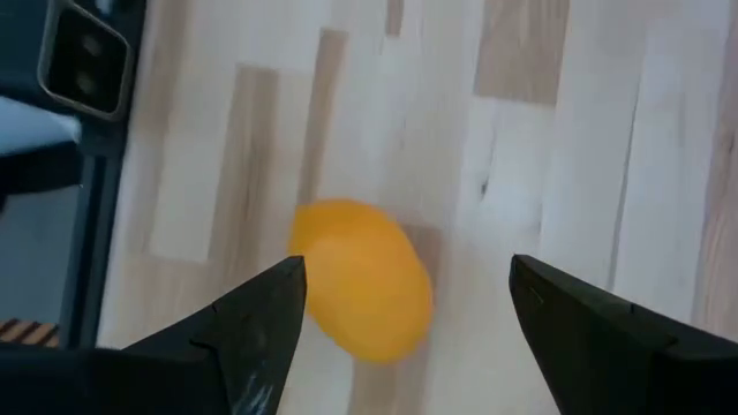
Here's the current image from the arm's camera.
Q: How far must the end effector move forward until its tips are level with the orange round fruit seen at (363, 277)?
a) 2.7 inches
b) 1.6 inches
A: b
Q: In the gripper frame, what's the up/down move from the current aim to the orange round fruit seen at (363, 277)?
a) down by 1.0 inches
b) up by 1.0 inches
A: a
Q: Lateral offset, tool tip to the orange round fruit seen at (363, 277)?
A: left by 0.6 inches
